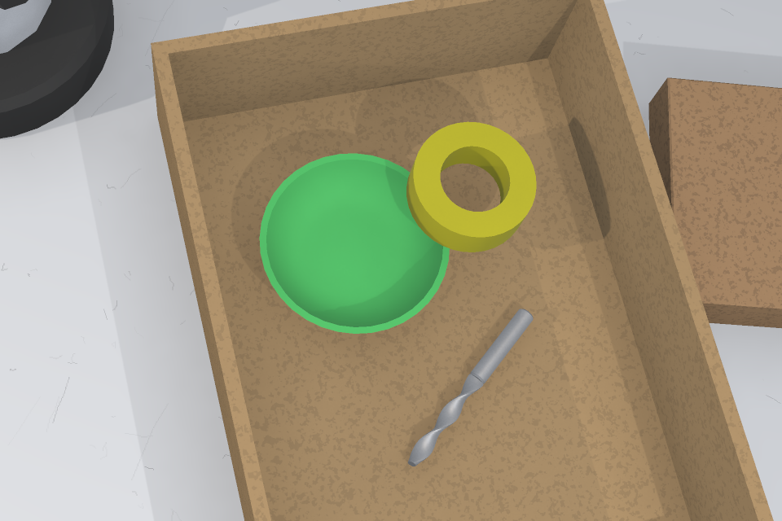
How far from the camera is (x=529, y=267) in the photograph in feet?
2.092

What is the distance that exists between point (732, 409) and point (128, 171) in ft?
0.957

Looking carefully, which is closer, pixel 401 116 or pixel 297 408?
pixel 297 408

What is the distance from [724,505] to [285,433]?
0.191 metres

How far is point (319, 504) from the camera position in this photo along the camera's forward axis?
590 mm

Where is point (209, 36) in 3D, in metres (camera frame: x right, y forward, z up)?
(-0.077, 0.575, 0.095)

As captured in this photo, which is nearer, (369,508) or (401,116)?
(369,508)

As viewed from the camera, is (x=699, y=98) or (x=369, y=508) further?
(x=699, y=98)

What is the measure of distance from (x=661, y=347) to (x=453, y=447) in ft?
0.337

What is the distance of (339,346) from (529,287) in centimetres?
9.4

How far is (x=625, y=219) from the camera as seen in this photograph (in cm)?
61.5

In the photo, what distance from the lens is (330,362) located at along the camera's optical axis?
2.005 ft

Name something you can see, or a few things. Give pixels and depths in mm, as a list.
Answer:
- bowl [349,245]: 626 mm

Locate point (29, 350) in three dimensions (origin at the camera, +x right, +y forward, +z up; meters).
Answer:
(-0.160, 0.599, -0.040)

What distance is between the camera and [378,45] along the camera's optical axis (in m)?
0.612

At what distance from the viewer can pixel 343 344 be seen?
2.016 feet

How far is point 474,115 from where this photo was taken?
0.659 m

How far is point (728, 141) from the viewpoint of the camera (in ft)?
2.099
